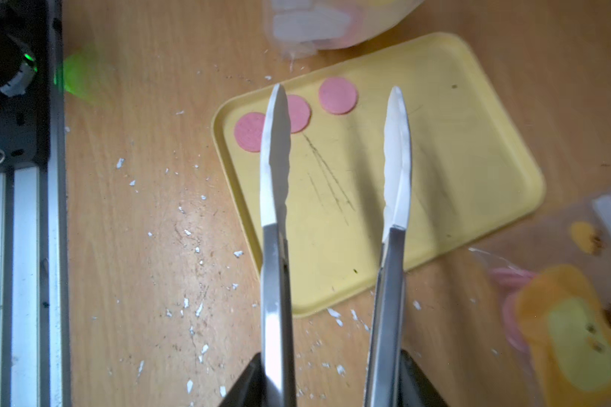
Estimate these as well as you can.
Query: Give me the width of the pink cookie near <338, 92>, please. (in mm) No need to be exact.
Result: 44 mm, roughly.
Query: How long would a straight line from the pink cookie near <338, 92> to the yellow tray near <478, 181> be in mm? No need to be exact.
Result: Estimated: 179 mm.
